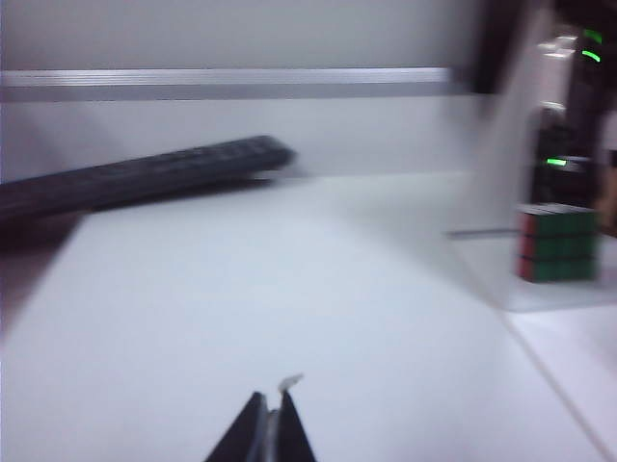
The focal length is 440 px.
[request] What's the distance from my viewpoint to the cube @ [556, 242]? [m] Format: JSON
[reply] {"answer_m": 0.341}
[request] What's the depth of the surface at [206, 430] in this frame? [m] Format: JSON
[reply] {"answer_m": 0.212}
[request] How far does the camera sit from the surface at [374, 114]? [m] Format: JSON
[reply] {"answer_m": 0.578}
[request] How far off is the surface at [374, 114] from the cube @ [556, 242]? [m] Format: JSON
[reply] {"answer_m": 0.308}
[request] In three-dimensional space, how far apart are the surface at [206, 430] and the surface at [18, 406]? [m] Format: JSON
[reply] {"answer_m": 0.098}
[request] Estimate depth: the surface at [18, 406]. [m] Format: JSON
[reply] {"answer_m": 0.221}
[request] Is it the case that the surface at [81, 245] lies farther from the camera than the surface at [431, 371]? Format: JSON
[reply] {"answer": true}
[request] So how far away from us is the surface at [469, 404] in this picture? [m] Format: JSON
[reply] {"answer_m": 0.230}
